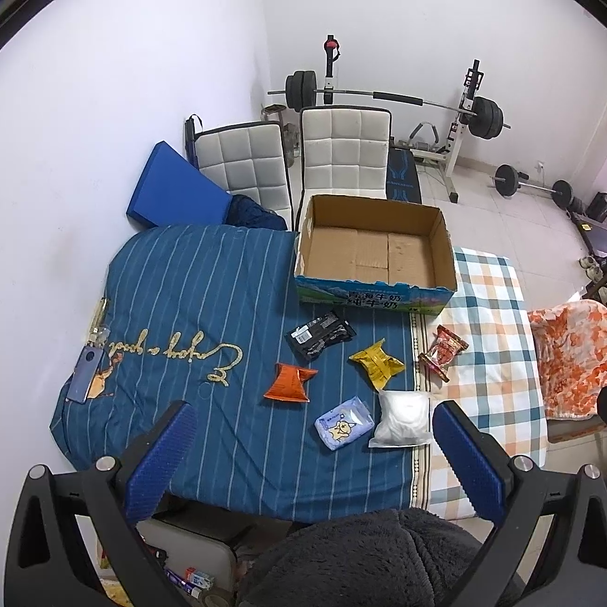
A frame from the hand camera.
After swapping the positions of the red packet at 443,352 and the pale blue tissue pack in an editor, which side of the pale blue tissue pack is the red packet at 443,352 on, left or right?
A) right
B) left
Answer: B)
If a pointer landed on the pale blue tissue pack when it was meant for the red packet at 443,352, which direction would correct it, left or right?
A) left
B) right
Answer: B)
